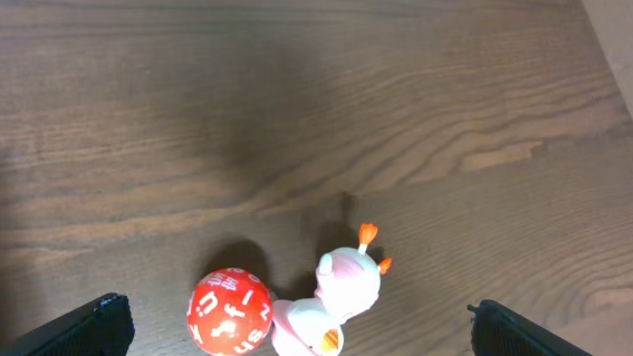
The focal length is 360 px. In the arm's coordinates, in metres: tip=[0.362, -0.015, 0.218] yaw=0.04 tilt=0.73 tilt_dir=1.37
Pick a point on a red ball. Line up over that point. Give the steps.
Red ball: pixel (229, 314)
Where the gripper would land: (247, 307)
Offset right in the picture ≈ -0.013 m
Offset up in the picture ≈ -0.004 m
Picture right, in the arm's axes = (cos(yaw), sin(yaw)) = (cos(0.04), sin(0.04)) = (0.999, 0.040)
Picture up, in the arm's axes = (-sin(yaw), cos(yaw)) = (-0.040, 0.999)
Move = offset right × picture right + offset up × picture up = -0.013 × (0.999, 0.040) + (-0.004) × (-0.040, 0.999) = (-0.013, -0.005) m
New position = tip + move = (0.362, -0.015) + (-0.013, -0.005) = (0.349, -0.020) m
Distance to move = √((-0.013)² + (-0.005)²) = 0.014 m
Lined up before the move (within 0.02 m)? 0.014 < 0.02, so yes
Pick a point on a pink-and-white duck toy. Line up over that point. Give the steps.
Pink-and-white duck toy: pixel (308, 318)
Where the gripper would land: (247, 307)
Offset right in the picture ≈ 0.048 m
Offset up in the picture ≈ -0.009 m
Picture right, in the arm's axes = (cos(yaw), sin(yaw)) = (cos(0.04), sin(0.04)) = (0.999, 0.040)
Picture up, in the arm's axes = (-sin(yaw), cos(yaw)) = (-0.040, 0.999)
Move = offset right × picture right + offset up × picture up = 0.048 × (0.999, 0.040) + (-0.009) × (-0.040, 0.999) = (0.048, -0.007) m
New position = tip + move = (0.362, -0.015) + (0.048, -0.007) = (0.410, -0.022) m
Distance to move = √(0.048² + (-0.007)²) = 0.049 m
Lined up before the move (within 0.02 m)? 0.049 ≥ 0.02, so no
